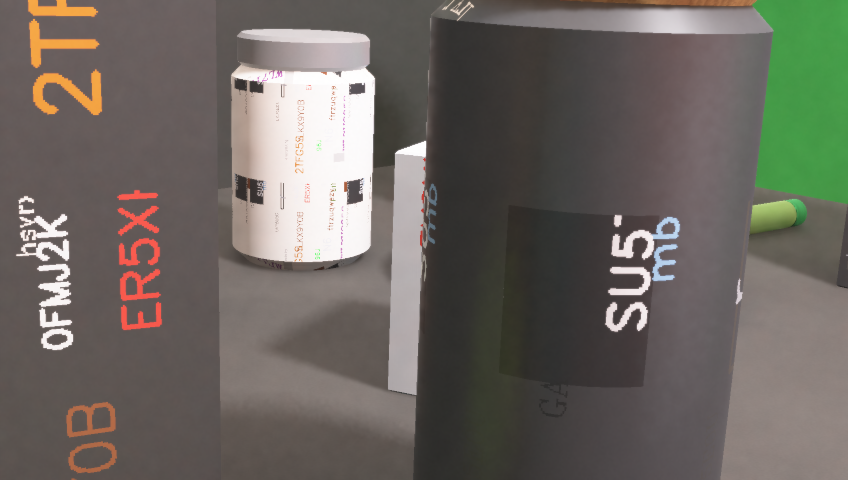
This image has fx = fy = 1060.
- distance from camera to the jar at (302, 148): 48 centimetres
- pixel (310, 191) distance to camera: 49 centimetres
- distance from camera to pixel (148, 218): 23 centimetres
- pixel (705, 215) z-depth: 21 centimetres
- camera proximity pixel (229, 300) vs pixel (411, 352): pixel (411, 352)
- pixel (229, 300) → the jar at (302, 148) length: 8 centimetres
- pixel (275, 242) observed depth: 49 centimetres
